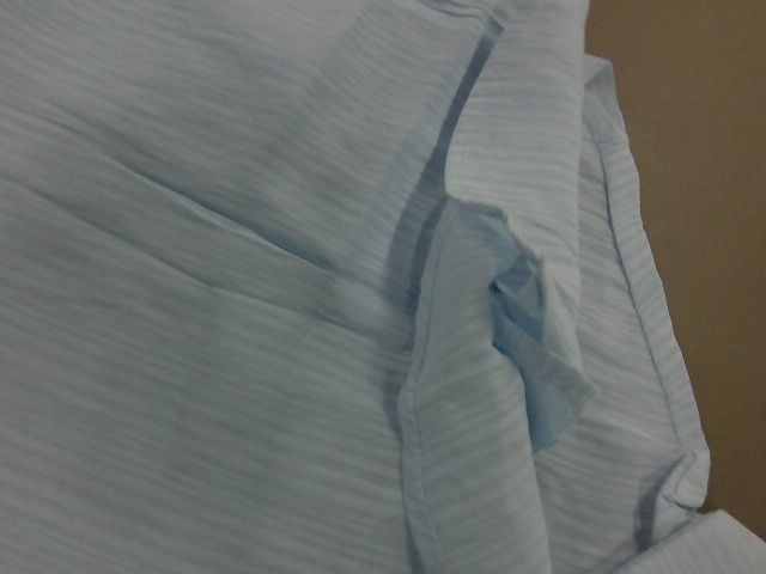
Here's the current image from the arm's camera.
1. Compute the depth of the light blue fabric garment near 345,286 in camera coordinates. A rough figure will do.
21 cm
